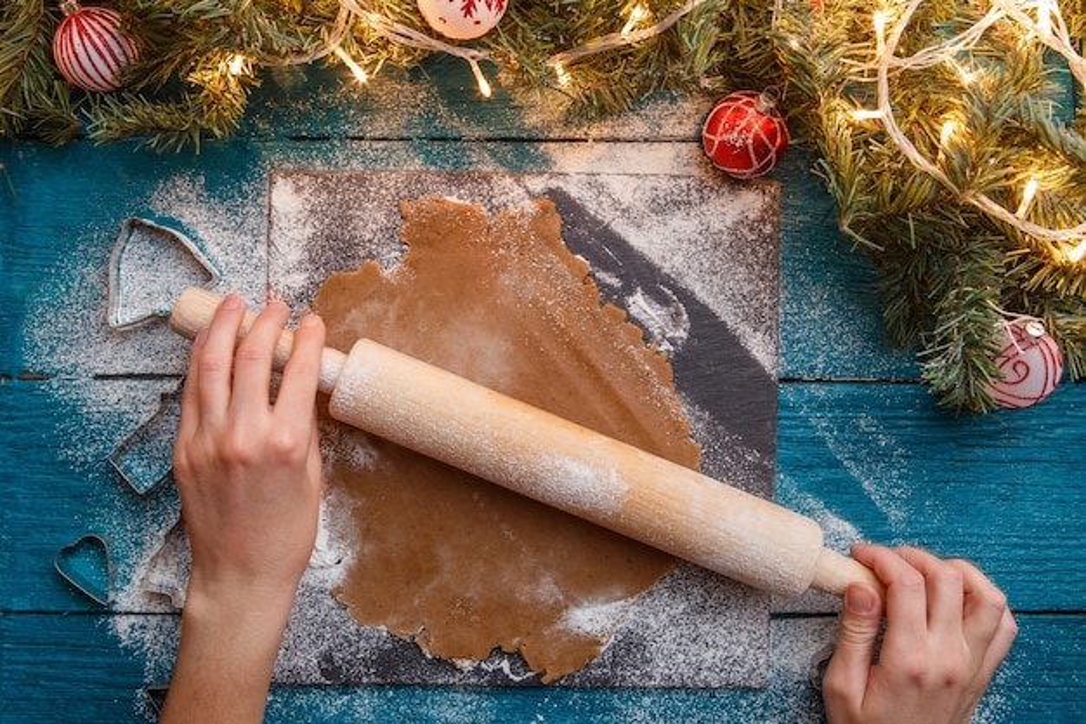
Depth reading at the wooden rolling pin at pixel column 566, row 466? Roughly is fine. Answer in a sentence.

It's about 746 millimeters away.

Find the distance between the metal cookie cutter at pixel column 153, row 271 and the camera. Roughly is fine. Tell me briefly.

Roughly 801 millimeters from the viewpoint.

Along the viewing direction, how far away is the heart-shaped cookie cutter at pixel column 87, row 566? Roughly is fine. Tell me briefly.

800 millimeters or so.

What's the distance from my viewpoint to the red christmas ornament at pixel column 745, row 134? Roughly is fine. Tell me briefly.

About 769 millimeters from the camera.

What is the Euclidean distance between the metal cookie cutter at pixel column 153, row 271 and the heart-shaped cookie cutter at pixel column 87, row 566? Roughly is fine. Tell me briefly.

Estimated: 181 millimeters.

Give the depth of the pink christmas ball at pixel column 1026, row 365 relative to the camera. Roughly is fine. Answer in a sentence.

The camera is 756 millimeters from the pink christmas ball at pixel column 1026, row 365.

Distance of the rolled gingerbread dough at pixel column 458, row 518 from the lens? Roughly is fine. Answer in a sentence.

It's 791 millimeters away.

What distance separates the spot at column 290, row 379 from the camera? Roughly is fine. Answer in a sentence.

It's about 728 millimeters away.

